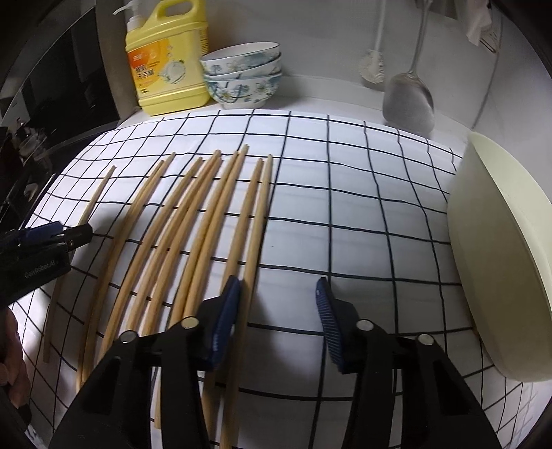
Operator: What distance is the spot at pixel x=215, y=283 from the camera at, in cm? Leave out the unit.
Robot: 12.8
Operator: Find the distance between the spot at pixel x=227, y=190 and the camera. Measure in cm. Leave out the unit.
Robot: 17.0
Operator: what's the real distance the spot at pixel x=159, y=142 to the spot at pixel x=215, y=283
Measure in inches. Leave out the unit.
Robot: 8.3
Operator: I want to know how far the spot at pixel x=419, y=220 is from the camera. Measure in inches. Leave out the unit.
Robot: 6.3
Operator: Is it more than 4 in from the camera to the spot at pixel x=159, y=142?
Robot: Yes.
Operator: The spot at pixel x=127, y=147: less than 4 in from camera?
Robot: No.
